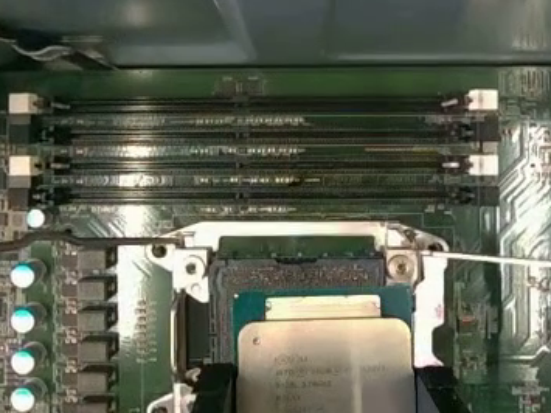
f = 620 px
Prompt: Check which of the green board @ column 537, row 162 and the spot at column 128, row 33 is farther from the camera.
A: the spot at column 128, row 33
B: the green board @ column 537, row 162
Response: B

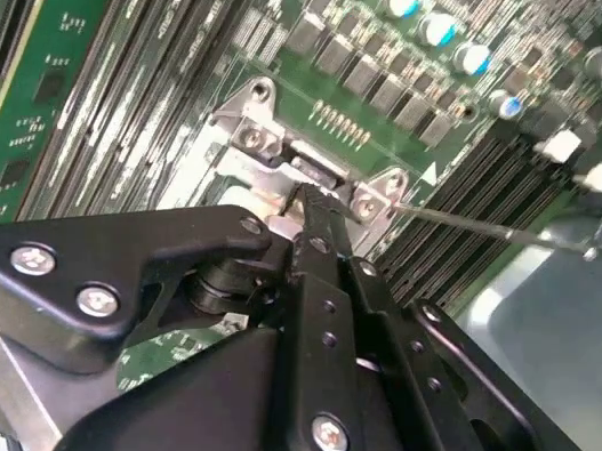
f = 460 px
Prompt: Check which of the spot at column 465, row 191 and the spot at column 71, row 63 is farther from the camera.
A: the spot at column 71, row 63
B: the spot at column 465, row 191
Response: B

